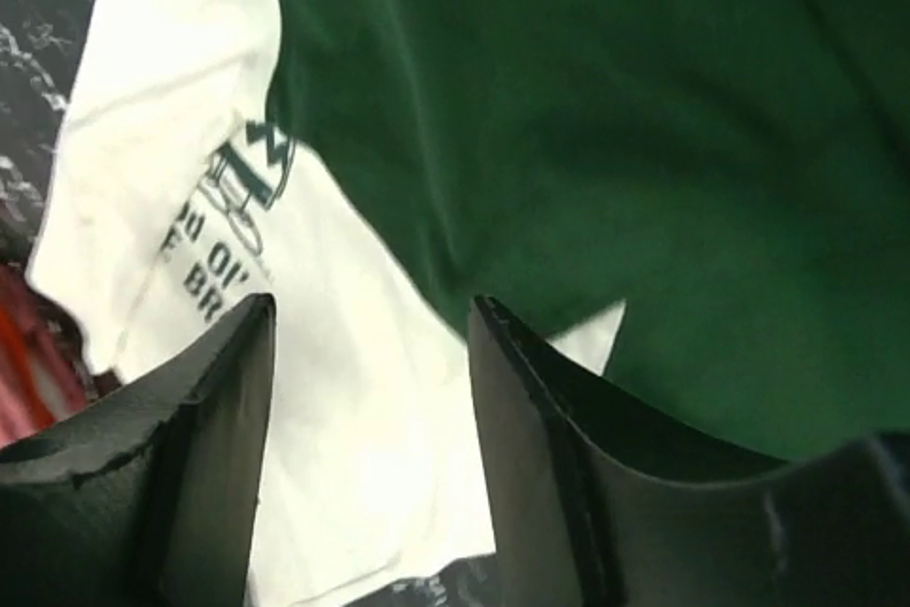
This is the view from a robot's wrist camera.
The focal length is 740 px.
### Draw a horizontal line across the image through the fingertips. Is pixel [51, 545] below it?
yes

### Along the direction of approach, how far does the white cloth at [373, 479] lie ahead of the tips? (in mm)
roughly 65 mm

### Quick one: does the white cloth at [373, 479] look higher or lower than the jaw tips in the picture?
lower

